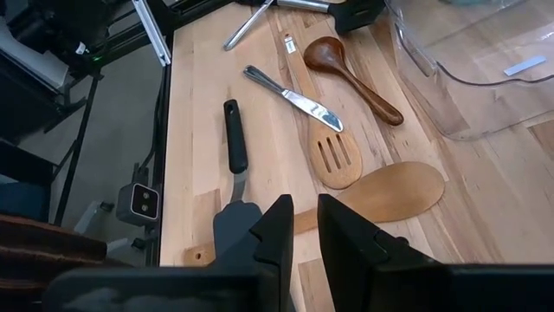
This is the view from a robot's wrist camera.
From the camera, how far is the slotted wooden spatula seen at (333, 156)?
339 millimeters
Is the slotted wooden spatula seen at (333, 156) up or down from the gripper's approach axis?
down
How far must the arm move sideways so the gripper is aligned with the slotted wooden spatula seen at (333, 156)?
right by 51 millimeters
